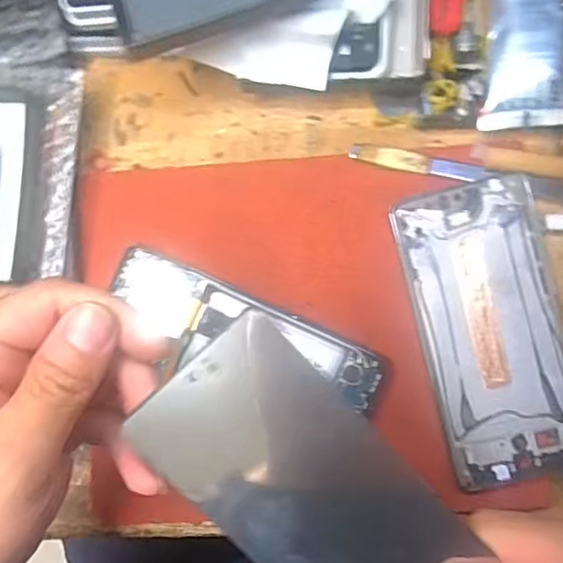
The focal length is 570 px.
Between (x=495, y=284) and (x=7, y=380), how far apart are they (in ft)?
0.785

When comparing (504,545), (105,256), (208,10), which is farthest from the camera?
(105,256)

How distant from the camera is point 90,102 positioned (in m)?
0.358

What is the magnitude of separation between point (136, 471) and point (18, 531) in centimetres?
4.6

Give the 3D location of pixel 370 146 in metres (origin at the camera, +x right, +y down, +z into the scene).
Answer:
(0.051, -0.075, 0.329)

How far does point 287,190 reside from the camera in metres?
0.335

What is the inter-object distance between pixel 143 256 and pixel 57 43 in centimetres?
12.8

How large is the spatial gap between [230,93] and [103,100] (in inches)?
3.05

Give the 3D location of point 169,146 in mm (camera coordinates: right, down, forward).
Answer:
(-66, -78, 350)

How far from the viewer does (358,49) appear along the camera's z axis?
315 mm

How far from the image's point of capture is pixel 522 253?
0.305 m

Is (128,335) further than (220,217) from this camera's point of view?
No

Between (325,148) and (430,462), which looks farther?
(325,148)

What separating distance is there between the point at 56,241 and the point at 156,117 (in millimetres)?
96

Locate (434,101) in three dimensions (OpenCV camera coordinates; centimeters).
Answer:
(8.5, -9.8, 32.5)

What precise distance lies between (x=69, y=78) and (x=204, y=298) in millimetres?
141

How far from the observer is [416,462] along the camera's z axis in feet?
0.972

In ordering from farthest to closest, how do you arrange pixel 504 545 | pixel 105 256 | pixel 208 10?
pixel 105 256 → pixel 208 10 → pixel 504 545

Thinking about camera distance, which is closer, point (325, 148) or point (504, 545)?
point (504, 545)

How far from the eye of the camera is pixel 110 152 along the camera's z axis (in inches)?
13.88

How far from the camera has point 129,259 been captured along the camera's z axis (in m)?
0.329

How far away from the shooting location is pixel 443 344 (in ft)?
0.997

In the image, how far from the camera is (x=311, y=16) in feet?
0.965
